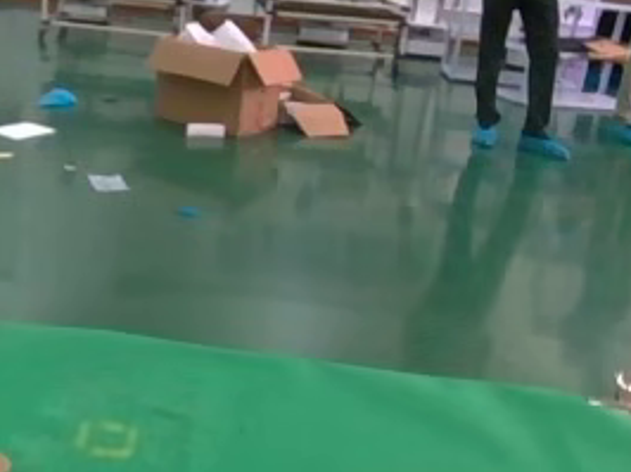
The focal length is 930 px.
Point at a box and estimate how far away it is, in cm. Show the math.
Position in the image: (205, 86)
Edges: (157, 80), (280, 94)
Size in pixels = √((280 - 157)² + (94 - 80)²) = 124 px
Actual size ≈ 58.5 cm
Depth = focal length · actual size / size in pixels = 930 · 58.5 / 124 = 438.8 cm
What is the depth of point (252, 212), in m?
3.51
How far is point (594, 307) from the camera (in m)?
2.91
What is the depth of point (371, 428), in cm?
67.4
